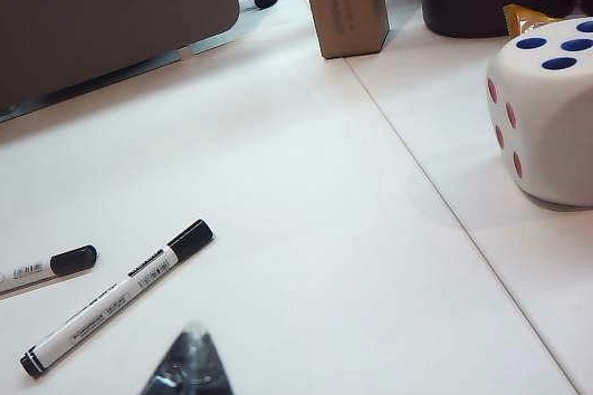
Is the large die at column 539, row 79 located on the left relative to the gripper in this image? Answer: No.
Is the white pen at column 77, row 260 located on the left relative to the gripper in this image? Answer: Yes.
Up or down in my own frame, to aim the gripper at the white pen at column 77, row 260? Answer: Down.
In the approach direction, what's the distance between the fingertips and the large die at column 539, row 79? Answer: Roughly 18.2 cm.
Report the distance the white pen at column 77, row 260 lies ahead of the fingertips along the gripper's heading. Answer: Roughly 21.9 cm.
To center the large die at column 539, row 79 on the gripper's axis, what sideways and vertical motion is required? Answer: 16.0 cm right, then 3.1 cm down.
